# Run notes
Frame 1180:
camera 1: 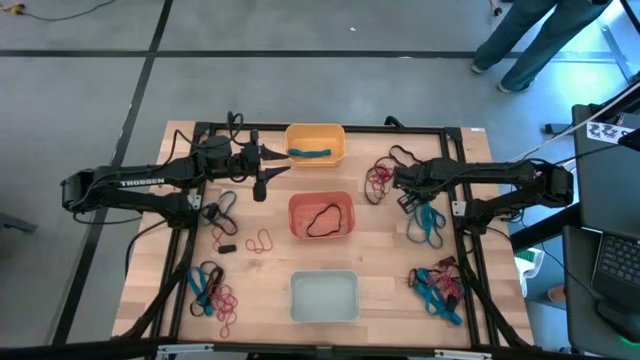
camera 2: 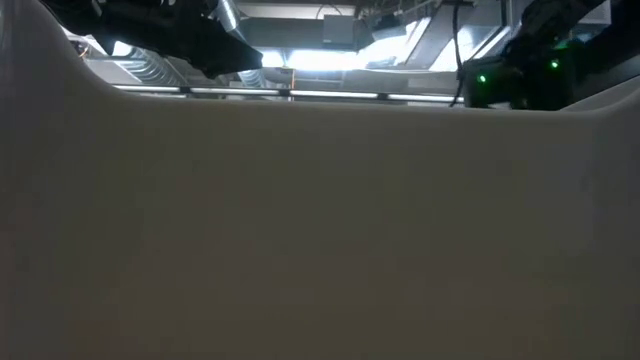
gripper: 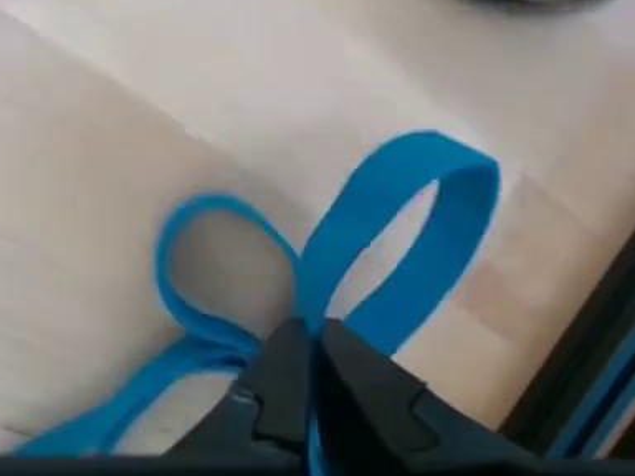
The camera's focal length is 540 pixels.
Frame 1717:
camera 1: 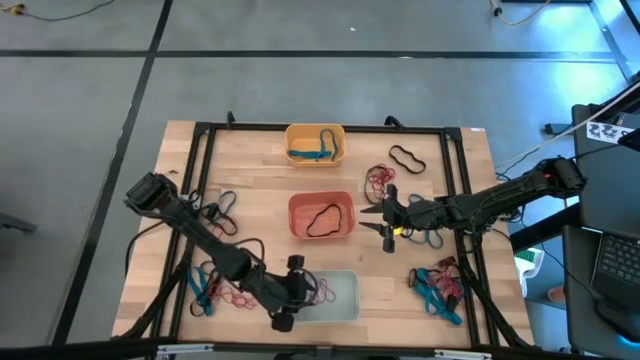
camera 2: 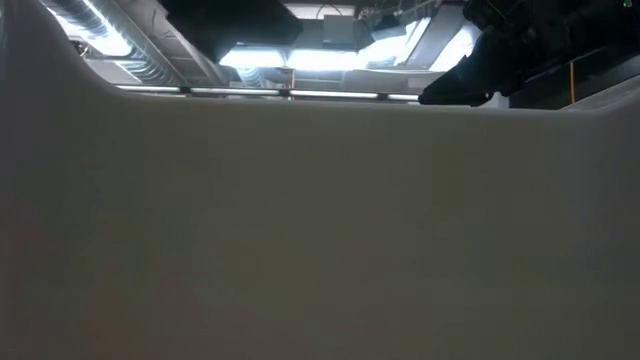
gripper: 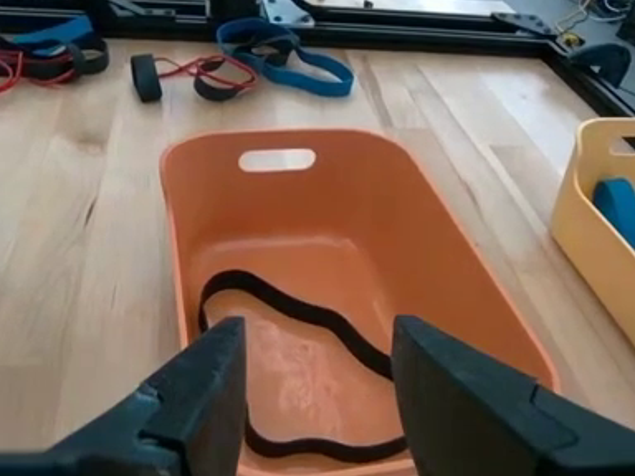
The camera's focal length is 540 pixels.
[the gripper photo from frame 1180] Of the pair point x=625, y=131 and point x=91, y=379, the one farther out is point x=625, y=131.
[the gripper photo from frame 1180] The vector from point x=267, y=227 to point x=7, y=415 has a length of 0.09 m.
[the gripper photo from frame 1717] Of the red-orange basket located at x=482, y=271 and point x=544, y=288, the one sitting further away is point x=544, y=288.
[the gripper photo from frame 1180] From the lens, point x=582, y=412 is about 0.17 m away.
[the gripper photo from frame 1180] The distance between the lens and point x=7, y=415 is 0.14 m.
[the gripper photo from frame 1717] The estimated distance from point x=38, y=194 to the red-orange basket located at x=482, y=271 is 0.29 m.
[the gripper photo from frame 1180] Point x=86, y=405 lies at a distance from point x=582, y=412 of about 0.15 m.
